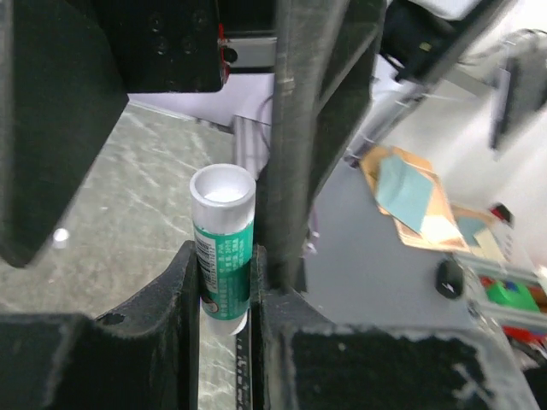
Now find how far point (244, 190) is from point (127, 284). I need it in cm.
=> 43.9
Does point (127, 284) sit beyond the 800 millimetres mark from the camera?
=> no
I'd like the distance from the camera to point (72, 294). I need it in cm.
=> 44.8
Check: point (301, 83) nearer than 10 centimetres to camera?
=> yes
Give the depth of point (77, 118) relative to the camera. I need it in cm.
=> 10.6
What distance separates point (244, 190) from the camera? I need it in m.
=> 0.110
